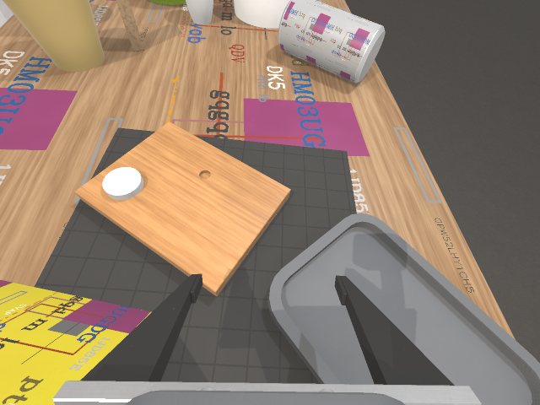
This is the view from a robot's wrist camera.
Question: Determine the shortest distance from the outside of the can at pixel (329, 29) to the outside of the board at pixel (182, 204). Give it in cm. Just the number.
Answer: 19.1

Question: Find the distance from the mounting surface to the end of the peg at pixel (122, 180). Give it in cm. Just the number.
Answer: 0.6

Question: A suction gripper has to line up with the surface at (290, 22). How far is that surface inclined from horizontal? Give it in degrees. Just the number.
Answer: 63

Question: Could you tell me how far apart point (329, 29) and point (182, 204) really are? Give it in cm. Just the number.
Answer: 26.8

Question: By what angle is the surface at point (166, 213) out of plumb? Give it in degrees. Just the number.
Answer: 90

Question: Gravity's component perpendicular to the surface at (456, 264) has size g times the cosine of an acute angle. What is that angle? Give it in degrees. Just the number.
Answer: 0

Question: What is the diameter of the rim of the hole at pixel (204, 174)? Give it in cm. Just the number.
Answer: 1.0

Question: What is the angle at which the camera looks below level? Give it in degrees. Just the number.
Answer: 57

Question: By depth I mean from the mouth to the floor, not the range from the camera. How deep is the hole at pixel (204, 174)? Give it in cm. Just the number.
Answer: 0.4

